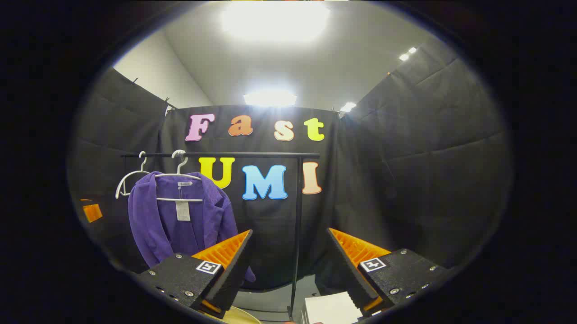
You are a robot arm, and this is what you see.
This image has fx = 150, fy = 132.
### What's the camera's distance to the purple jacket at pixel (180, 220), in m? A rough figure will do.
about 0.35 m

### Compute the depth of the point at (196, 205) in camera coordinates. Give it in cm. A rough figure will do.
about 41 cm

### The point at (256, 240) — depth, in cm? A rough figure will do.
about 91 cm

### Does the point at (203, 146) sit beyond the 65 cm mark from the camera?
yes

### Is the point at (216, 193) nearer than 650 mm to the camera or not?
yes

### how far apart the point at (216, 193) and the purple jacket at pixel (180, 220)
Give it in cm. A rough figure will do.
about 18 cm

